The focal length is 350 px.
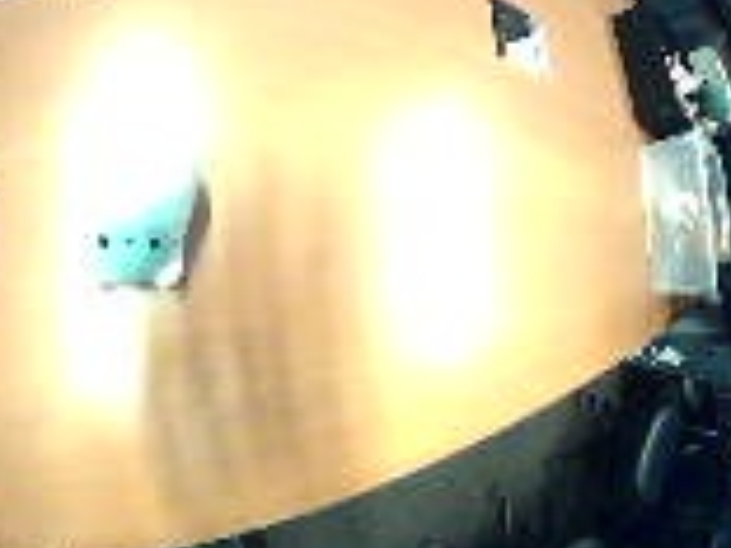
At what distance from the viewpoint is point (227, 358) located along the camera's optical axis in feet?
1.104

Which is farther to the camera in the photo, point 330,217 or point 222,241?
point 330,217

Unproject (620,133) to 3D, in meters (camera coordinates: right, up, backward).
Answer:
(0.632, 0.385, -0.713)

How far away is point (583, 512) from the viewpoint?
1.600 meters

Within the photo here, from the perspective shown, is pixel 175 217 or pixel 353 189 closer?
pixel 175 217

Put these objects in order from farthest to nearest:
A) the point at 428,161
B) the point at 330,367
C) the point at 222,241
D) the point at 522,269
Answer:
1. the point at 522,269
2. the point at 428,161
3. the point at 330,367
4. the point at 222,241

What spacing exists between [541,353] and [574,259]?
0.654 feet

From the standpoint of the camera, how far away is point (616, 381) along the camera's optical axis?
1.717m

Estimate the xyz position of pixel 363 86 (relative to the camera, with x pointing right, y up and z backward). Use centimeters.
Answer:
(-1.2, 23.3, -41.8)

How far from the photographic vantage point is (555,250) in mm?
549

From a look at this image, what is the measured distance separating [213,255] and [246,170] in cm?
9.0

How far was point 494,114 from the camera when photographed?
0.511 meters

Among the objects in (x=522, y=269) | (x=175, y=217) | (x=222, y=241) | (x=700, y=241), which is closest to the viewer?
(x=175, y=217)

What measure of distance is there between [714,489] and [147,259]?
2265mm

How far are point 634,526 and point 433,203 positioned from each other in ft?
6.783

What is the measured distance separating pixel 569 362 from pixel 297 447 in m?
0.483

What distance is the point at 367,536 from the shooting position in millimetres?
1094

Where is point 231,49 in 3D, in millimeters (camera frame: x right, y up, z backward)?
(-161, 247, -354)

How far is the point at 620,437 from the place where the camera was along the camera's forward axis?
1.629 meters

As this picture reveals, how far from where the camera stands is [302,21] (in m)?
0.389

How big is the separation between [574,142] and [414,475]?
121.4 cm

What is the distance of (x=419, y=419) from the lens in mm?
414

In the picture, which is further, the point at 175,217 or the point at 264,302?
the point at 264,302
